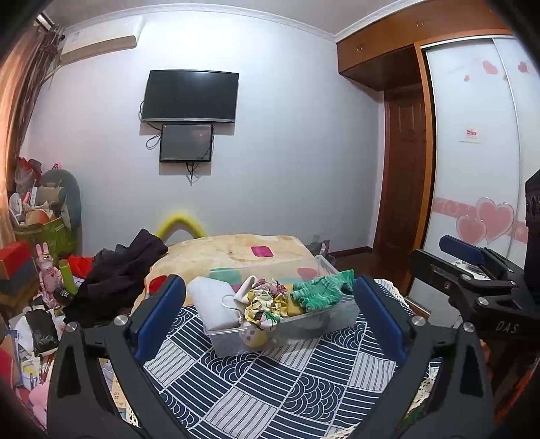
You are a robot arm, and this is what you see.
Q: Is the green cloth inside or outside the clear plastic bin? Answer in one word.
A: Inside
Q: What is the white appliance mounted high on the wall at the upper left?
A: an air conditioner
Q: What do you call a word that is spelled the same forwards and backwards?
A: a palindrome
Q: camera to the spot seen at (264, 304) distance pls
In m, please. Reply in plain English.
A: It's roughly 0.274 metres from the lens.
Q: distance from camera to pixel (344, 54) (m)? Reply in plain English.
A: Pixel (344, 54) sits about 1.569 metres away.
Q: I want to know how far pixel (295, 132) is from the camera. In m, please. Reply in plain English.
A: It's 1.719 metres away.
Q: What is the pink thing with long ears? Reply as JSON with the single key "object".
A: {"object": "toy rabbit"}
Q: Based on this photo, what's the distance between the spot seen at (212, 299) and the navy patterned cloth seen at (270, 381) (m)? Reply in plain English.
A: Looks like 0.151 metres.
